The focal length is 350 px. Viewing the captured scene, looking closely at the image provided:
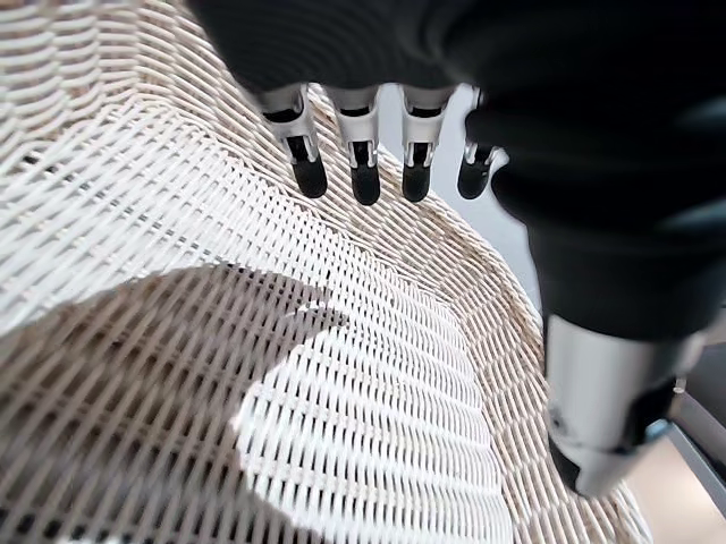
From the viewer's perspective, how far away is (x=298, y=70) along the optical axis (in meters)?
0.074

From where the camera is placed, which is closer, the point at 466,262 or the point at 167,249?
the point at 167,249

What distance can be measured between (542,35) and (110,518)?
0.138m

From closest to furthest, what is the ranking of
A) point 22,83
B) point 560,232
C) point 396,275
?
point 560,232 → point 22,83 → point 396,275

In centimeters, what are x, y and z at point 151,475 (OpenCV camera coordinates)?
(-6.4, 5.4, 10.4)

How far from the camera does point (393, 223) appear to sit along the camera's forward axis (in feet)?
0.887

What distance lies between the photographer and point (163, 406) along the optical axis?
11.6cm

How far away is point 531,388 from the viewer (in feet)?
0.804

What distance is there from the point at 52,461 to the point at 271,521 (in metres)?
0.065

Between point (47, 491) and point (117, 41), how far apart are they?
19.1 cm

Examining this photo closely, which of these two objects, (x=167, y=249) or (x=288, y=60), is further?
(x=167, y=249)

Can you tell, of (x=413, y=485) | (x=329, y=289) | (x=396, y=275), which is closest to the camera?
(x=413, y=485)

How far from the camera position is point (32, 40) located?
0.122 meters

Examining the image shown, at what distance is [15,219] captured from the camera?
117 millimetres

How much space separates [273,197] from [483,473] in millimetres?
215

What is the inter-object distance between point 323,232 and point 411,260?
0.079 metres

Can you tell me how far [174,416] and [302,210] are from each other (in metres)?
0.167

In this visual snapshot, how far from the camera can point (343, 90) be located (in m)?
0.081

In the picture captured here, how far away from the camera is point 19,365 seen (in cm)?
9.7

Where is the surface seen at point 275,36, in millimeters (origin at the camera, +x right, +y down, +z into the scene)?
(-18, -49, 67)

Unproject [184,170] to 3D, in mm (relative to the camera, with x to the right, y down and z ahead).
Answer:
(-97, -64, 185)

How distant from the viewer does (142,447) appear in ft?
0.348
